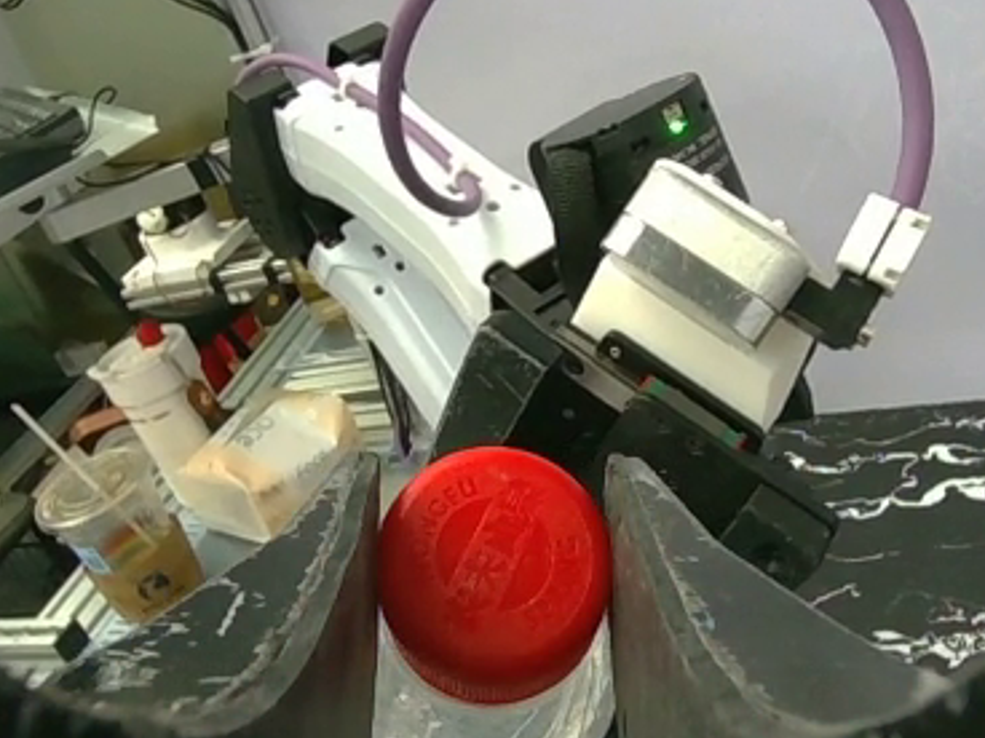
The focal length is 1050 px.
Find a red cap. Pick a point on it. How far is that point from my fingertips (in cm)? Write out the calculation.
Where the fingertips would meet: at (503, 482), depth ≈ 14.9 cm
Red cap: at (496, 560), depth ≈ 13.1 cm
Forward = object depth - fingertip depth = 13.1 - 14.9 = -1.8 cm
Right of the fingertips ≈ -0.1 cm
Down from the fingertips ≈ 0.7 cm
Distance = sqrt(forward^2 + right^2 + down^2) = sqrt((-1.8)^2 + (-0.1)^2 + 0.7^2) = 1.9 cm
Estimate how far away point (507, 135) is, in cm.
83.1
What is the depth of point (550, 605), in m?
0.128
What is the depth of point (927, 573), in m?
0.659
